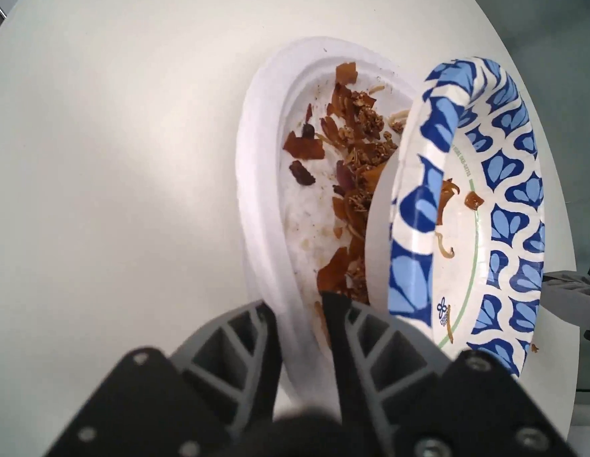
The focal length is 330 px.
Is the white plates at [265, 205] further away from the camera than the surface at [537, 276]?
no
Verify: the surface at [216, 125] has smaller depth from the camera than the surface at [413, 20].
yes
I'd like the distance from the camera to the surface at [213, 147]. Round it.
0.16 m
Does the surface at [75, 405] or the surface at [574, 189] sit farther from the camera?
the surface at [574, 189]
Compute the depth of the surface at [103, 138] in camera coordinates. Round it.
0.13 m
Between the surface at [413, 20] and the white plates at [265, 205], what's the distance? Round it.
0.32 m
